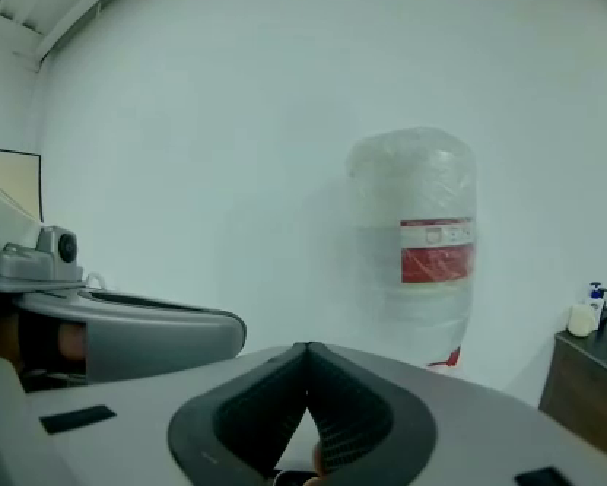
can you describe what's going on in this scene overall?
a grey gripper with dark jaws is in the foreground, facing a plain pale wall. a tall rounded white object wrapped in clear plastic, with a red and white label, stands out against the wall. off to the right there's a dark cabinet with a few small bottles on it, and another grey device with part of a hand showing is on the left.
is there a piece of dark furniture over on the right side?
yes, there is
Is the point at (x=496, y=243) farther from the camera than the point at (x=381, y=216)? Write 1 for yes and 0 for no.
1
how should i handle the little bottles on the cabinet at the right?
grip them gently around the body and keep them upright so nothing spills or tips over.
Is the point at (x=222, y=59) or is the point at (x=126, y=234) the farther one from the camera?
The point at (x=126, y=234).
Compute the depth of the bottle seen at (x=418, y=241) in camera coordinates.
32 cm.
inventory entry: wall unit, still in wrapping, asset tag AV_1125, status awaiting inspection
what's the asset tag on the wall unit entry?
AV_1125
